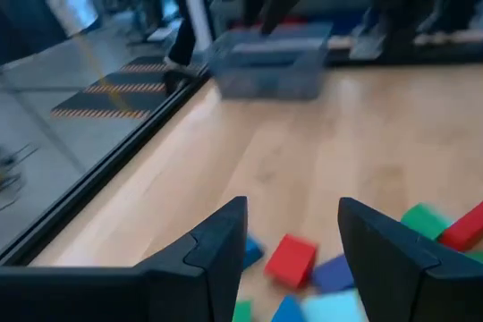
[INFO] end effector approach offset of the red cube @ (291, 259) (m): 0.087
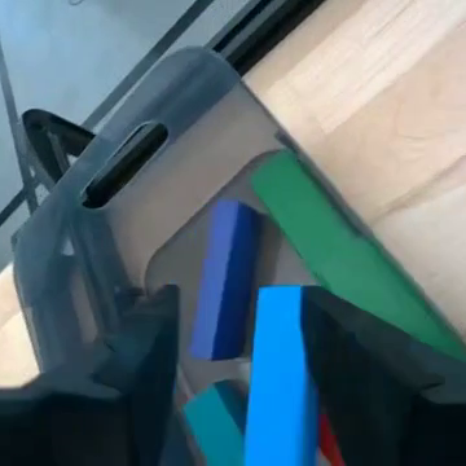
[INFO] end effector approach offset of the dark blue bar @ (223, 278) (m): 0.080
